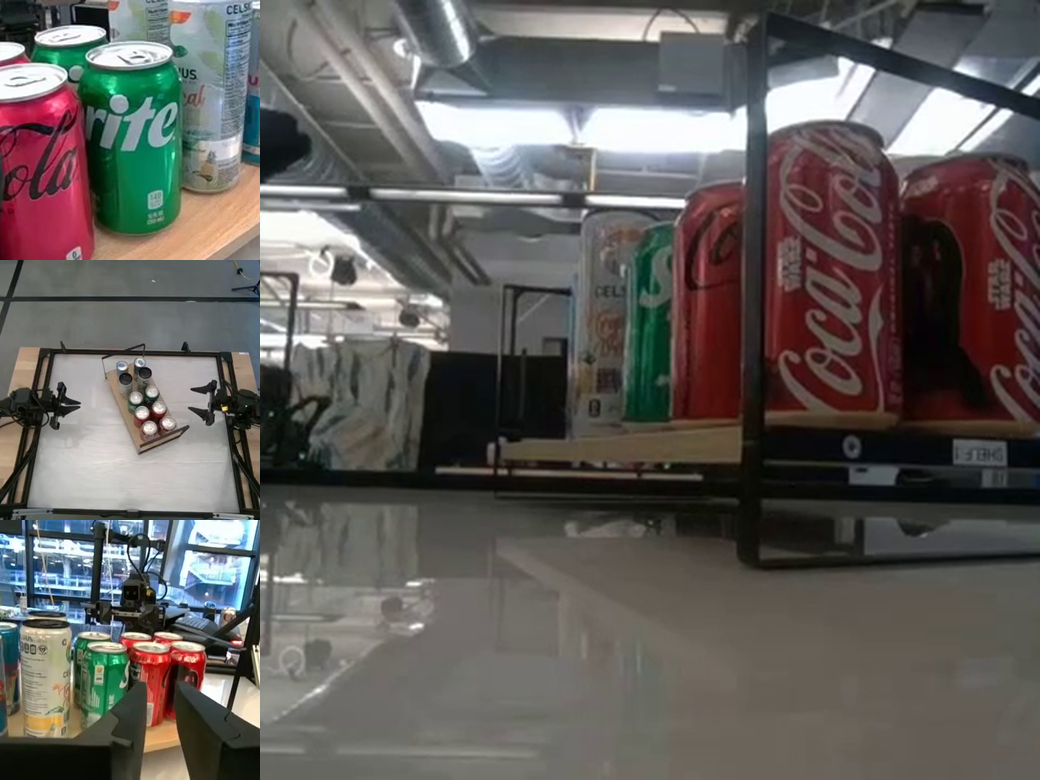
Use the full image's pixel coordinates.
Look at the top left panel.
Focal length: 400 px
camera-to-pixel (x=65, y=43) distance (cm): 28
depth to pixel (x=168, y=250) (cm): 27
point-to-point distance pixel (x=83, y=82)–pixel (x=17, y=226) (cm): 9
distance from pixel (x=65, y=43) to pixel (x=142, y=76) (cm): 8
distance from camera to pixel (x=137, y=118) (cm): 24
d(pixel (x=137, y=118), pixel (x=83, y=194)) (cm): 6
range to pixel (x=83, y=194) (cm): 24
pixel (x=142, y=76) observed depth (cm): 23
